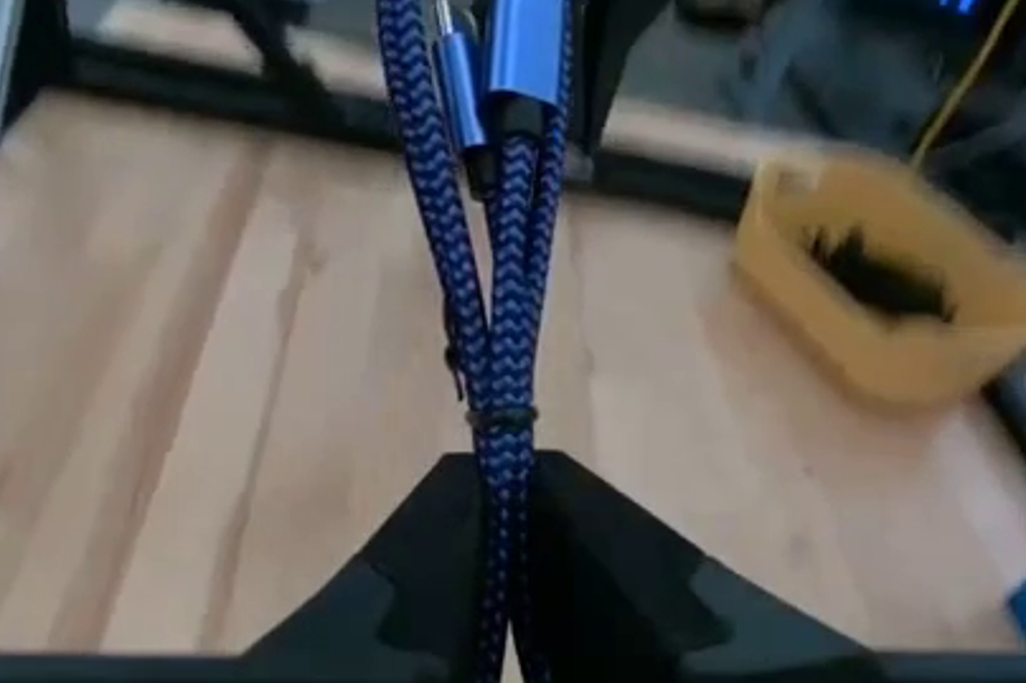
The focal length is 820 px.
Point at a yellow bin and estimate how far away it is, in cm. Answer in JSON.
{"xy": [915, 361], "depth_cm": 50.3}
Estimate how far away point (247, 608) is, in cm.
35.5
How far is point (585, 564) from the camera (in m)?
0.075
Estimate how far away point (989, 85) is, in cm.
341.8
